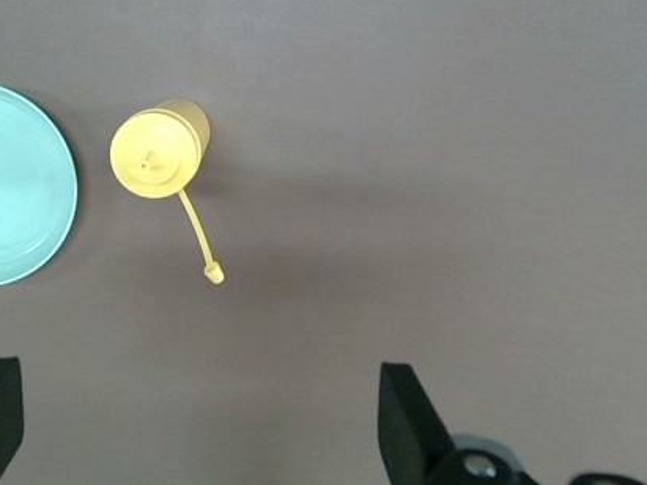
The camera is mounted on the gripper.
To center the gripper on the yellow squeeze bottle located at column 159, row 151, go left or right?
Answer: Left
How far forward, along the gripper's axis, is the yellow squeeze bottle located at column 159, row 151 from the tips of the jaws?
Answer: Roughly 26.4 cm
